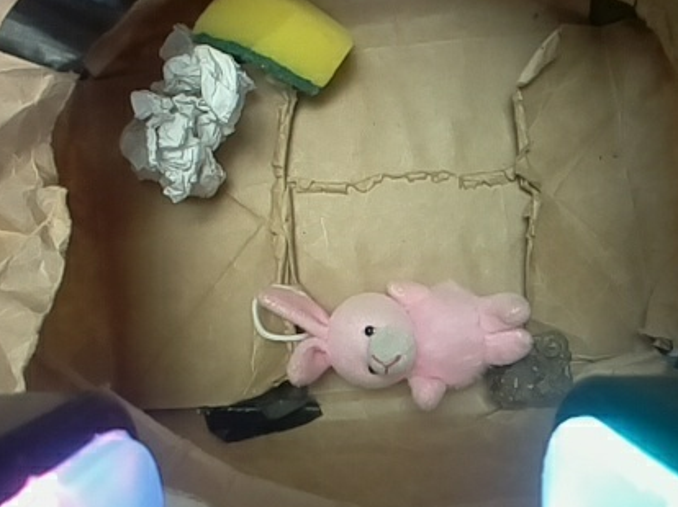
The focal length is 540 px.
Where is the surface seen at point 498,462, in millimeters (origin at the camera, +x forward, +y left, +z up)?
(206, -61, -80)

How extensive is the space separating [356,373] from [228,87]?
0.12m

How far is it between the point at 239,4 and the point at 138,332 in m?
0.14

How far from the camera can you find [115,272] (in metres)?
0.24

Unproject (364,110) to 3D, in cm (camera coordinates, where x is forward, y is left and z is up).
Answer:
(24.0, -1.1, 6.4)

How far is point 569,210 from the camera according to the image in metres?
0.24

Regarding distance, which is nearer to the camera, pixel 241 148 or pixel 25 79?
pixel 25 79

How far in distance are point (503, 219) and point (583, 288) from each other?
4.6cm

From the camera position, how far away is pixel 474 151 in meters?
0.24

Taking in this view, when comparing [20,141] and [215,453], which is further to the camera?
[215,453]

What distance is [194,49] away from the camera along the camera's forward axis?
19.7 cm

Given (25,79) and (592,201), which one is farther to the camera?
(592,201)

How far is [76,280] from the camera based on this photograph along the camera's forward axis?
8.55 inches

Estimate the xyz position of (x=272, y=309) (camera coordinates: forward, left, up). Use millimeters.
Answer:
(214, 26, -22)

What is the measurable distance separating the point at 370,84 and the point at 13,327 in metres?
0.17

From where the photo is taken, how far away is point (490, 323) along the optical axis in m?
0.21

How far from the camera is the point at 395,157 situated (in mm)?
239

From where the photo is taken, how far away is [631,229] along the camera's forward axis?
0.781 ft

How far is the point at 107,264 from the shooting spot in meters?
0.24

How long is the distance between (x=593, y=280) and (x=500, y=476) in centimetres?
9.6

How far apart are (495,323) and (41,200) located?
0.16 metres
